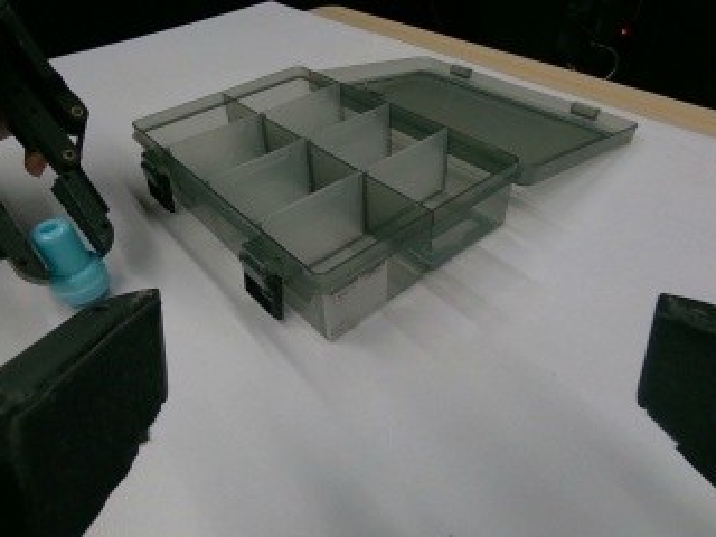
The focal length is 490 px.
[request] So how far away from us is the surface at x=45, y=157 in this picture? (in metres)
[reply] Depth: 0.229 metres.
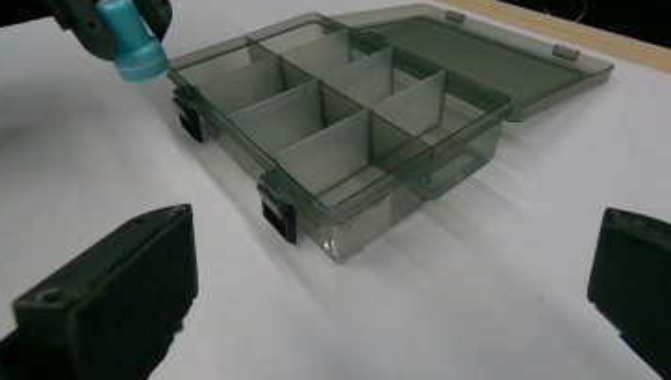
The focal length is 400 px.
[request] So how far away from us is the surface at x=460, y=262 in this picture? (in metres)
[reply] Depth: 0.195 metres.
